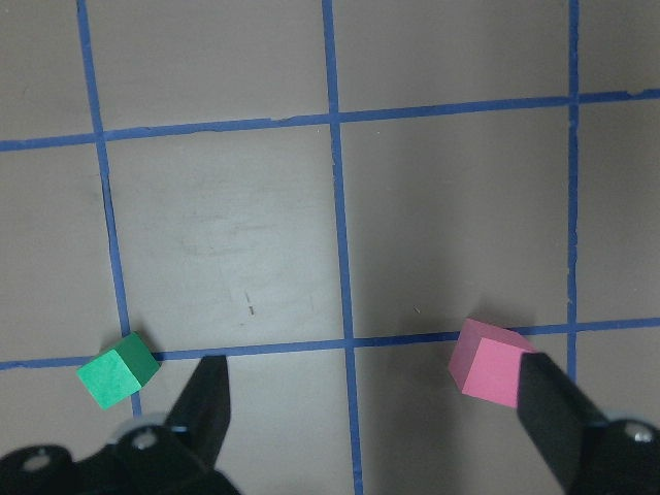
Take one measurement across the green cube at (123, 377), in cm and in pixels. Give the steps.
True size ≈ 4.8 cm
Opposite edges: (105, 351), (133, 392)
Size in pixels = √((133 − 105)² + (392 − 351)²) = 50 px
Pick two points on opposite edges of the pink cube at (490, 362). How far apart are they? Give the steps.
True size ≈ 7.6 cm
Opposite edges: (478, 397), (502, 328)
Size in pixels = √((502 − 478)² + (397 − 328)²) = 73 px
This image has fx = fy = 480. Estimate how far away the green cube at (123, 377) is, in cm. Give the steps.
Distance = focal length × true size ÷ size in pixels = 480 × 4.8 ÷ 50 = 46.1 cm
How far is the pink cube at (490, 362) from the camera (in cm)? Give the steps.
Distance = focal length × true size ÷ size in pixels = 480 × 7.6 ÷ 73 = 50.0 cm
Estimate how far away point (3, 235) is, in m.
0.50
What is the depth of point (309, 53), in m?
0.47
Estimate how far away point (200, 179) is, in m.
0.49
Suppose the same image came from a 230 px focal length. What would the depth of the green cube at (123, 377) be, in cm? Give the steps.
Distance = focal length × true size ÷ size in pixels = 230 × 4.8 ÷ 50 = 22.1 cm
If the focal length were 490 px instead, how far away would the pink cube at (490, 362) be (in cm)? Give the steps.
Distance = focal length × true size ÷ size in pixels = 490 × 7.6 ÷ 73 = 51.0 cm
